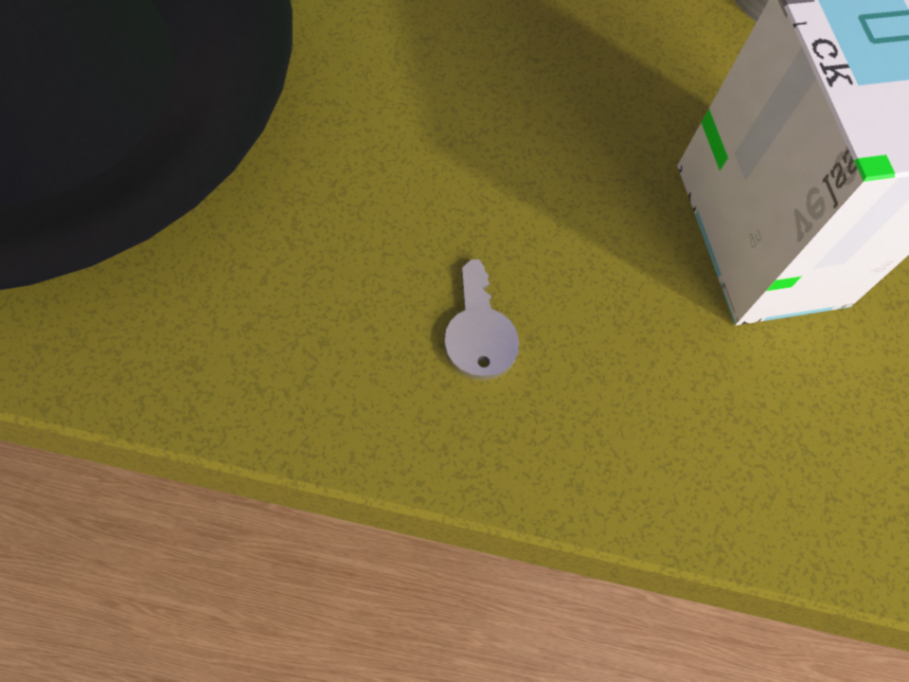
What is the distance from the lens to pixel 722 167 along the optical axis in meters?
0.30

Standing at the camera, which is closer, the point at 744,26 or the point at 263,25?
the point at 263,25

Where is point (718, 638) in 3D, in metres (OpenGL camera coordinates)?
(0.345, -0.389, -1.203)

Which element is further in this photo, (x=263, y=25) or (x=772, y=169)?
(x=263, y=25)

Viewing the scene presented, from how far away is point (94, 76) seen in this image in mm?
318

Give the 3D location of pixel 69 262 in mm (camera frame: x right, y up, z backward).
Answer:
(-111, 23, -266)

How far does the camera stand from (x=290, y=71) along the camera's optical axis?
0.33 m

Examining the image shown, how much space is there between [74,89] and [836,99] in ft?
0.80

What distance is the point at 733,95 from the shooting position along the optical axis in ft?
0.94

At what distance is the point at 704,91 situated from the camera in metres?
0.35

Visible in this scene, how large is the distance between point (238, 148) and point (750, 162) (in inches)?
6.24

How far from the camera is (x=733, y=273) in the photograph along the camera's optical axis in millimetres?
303

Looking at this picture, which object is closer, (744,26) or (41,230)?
(41,230)

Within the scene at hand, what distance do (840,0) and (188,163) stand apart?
19.9 centimetres

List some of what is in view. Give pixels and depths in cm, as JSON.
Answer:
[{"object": "key", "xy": [479, 331], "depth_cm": 29.3}]

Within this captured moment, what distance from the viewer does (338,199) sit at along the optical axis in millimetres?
312

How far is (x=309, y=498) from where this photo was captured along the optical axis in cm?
28.0

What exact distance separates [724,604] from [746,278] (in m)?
0.10
